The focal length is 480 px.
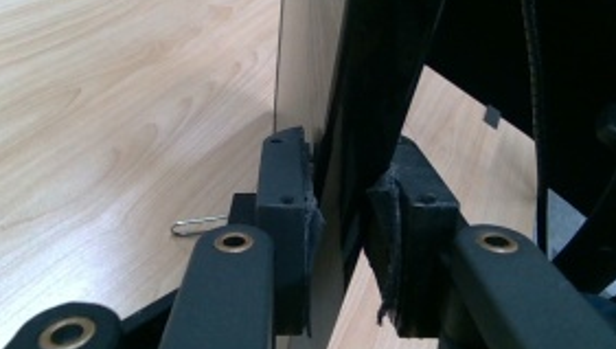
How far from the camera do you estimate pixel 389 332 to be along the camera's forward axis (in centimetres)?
35.8

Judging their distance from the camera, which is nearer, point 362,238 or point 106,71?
point 362,238

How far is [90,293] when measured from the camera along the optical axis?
0.919 feet

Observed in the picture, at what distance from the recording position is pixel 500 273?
0.068m

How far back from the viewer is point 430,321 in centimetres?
8.6

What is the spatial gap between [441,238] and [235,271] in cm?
3.6

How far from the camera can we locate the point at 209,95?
432 millimetres

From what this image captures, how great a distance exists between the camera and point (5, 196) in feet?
0.959

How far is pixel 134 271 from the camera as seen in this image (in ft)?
0.986

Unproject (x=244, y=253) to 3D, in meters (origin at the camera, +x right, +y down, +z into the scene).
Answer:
(-0.010, 0.012, 0.072)

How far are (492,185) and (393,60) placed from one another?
49.9 centimetres

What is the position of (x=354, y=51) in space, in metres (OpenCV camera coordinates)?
(0.007, -0.020, 0.076)

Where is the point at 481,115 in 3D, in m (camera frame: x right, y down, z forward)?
(0.225, -0.077, 0.628)

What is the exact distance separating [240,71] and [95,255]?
0.244 m

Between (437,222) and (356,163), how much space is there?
0.058 feet

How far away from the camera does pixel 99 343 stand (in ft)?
0.186

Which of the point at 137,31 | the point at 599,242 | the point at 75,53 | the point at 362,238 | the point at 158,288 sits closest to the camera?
the point at 362,238

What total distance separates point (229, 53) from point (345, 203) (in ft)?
1.380

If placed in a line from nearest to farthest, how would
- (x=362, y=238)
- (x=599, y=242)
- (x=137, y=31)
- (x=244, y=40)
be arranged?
(x=362, y=238), (x=137, y=31), (x=244, y=40), (x=599, y=242)

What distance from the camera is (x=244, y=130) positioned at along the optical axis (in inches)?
16.64

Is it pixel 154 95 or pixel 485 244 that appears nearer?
pixel 485 244

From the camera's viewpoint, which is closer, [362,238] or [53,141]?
[362,238]

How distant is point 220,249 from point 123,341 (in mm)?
19
